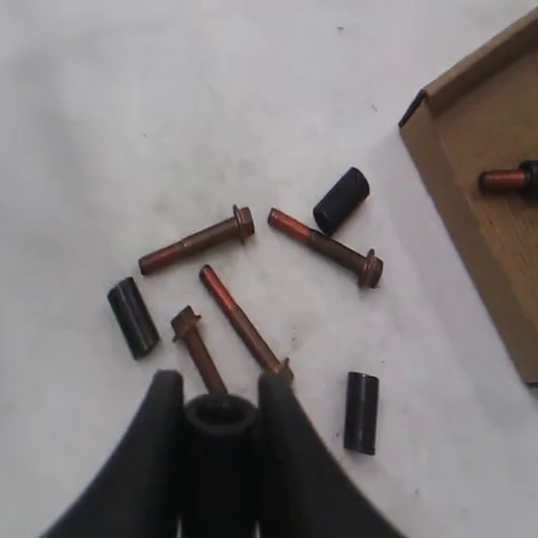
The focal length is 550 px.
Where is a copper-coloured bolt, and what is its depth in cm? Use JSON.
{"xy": [261, 352], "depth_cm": 29.5}
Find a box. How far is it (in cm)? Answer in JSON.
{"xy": [503, 109], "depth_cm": 31.9}
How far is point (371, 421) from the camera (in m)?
0.280
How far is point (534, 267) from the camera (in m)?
0.303
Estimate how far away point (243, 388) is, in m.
0.299
